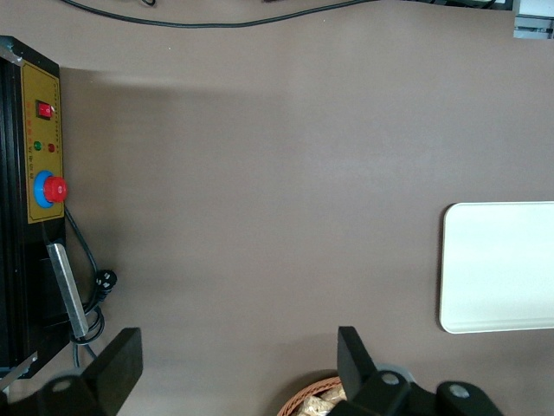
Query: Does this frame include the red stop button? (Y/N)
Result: Y
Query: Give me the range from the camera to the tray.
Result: From the lens, the tray is about 65.1 centimetres away.
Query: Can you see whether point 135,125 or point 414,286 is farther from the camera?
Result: From the camera's viewpoint, the farther of point 135,125 and point 414,286 is point 414,286.
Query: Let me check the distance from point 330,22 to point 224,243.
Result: In the real scene, point 330,22 and point 224,243 are separated by 42.1 centimetres, point to point.
